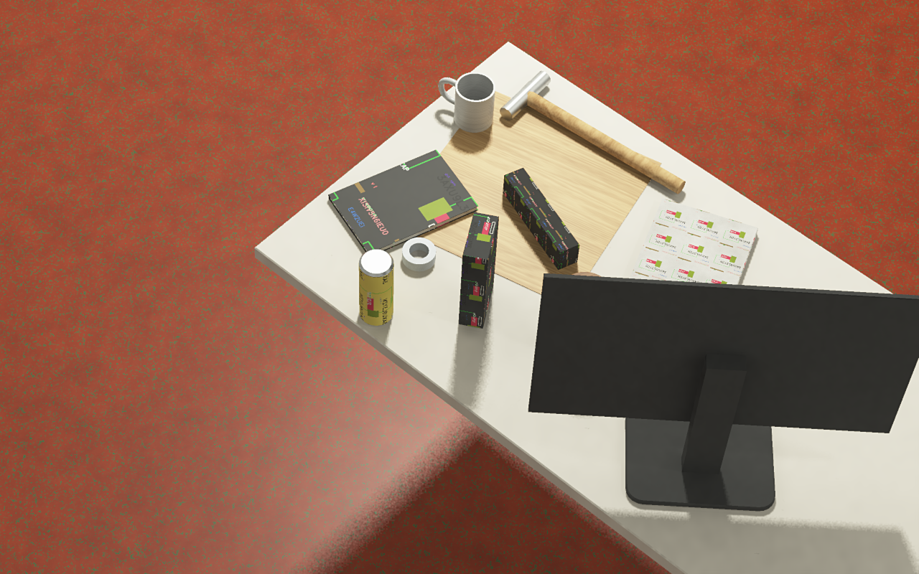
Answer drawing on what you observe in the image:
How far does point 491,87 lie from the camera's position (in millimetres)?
3254

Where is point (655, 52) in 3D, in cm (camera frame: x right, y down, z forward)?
(44.1, -52.6, 437.9)

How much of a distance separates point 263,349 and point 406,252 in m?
0.838

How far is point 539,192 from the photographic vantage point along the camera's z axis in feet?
10.313

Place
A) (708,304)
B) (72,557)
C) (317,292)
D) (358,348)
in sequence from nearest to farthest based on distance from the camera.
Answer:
(708,304) → (317,292) → (72,557) → (358,348)

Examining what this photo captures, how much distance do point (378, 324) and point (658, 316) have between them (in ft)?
1.853

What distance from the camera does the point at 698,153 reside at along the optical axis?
13.794 feet

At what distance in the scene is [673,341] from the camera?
8.734 feet

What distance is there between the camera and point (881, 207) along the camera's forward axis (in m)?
4.131

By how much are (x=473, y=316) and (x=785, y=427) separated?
0.515 m

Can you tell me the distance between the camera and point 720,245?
313.1cm

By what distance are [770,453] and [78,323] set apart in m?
1.571

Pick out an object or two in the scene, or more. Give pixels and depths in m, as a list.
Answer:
- box (478,270): 2.919 m
- mug (472,100): 3.216 m

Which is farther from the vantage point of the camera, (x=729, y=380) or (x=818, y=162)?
(x=818, y=162)

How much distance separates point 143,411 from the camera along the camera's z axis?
12.337 feet

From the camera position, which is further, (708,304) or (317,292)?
(317,292)

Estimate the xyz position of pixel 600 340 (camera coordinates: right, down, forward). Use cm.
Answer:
(19.3, 7.3, 266.9)

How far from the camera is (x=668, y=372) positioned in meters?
2.722
